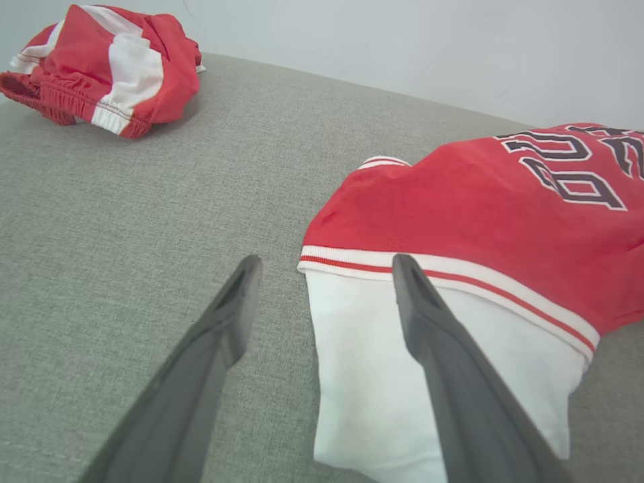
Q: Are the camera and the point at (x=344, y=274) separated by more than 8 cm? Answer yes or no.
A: yes
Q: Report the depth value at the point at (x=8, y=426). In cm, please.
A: 13.3
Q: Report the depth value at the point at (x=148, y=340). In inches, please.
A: 6.2
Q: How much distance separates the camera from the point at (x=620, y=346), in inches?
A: 7.2
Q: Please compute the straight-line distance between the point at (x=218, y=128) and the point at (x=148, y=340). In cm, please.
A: 18.7
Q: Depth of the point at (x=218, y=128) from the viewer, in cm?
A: 27.7
